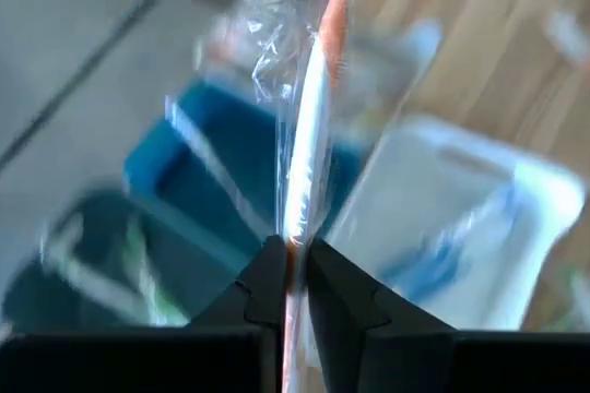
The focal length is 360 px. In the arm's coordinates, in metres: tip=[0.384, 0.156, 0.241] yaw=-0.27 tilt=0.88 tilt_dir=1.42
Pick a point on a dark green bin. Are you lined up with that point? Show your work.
Dark green bin: at (86, 301)
Where the gripper would land, going straight down: (295, 260)
Gap right in the picture ≈ -0.207 m
Gap up in the picture ≈ 0.043 m, after correcting for the viewing angle (in raw pixels, the point is below the landing spot)
Picture right, in the arm's axes = (cos(yaw), sin(yaw)) = (cos(-0.27), sin(-0.27)) = (0.964, -0.267)
Picture up, in the arm's axes = (-sin(yaw), cos(yaw)) = (0.267, 0.964)
Move = gap right × picture right + gap up × picture up = -0.207 × (0.964, -0.267) + 0.043 × (0.267, 0.964) = (-0.188, 0.097) m
New position = tip + move = (0.384, 0.156) + (-0.188, 0.097) = (0.196, 0.253) m
Length of the move = √((-0.188)² + 0.097²) = 0.212 m
Lined up (within 0.02 m)? 0.212 ≥ 0.02, so no
